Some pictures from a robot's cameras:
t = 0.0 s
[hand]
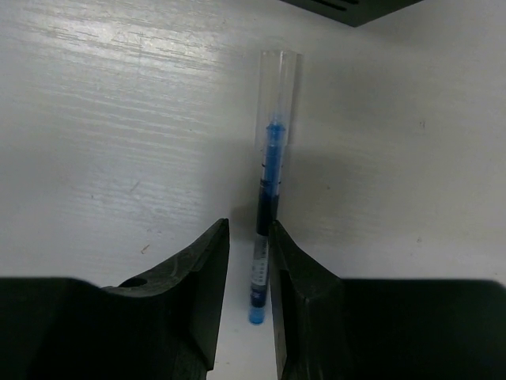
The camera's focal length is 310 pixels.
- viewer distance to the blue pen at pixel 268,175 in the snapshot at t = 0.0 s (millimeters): 147
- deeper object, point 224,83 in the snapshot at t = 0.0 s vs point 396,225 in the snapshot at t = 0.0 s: point 396,225 in the snapshot at t = 0.0 s
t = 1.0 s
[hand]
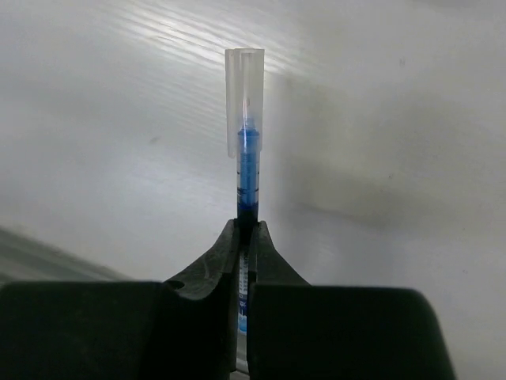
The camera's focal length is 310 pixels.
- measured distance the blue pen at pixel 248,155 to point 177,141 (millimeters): 82
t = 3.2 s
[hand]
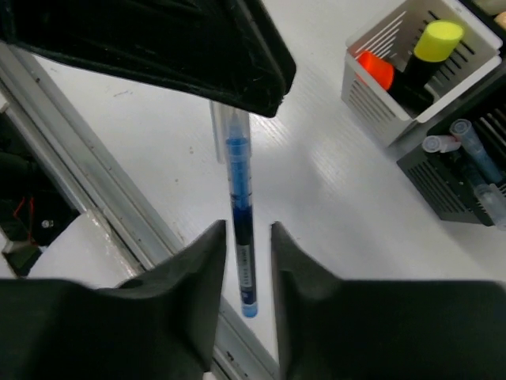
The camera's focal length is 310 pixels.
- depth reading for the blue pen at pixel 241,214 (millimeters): 136
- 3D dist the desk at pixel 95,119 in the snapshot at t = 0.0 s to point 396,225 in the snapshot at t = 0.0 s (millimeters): 156
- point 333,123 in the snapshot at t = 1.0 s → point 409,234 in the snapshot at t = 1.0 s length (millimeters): 82
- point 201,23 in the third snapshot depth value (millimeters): 91
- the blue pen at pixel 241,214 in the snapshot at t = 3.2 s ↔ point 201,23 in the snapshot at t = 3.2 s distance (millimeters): 76
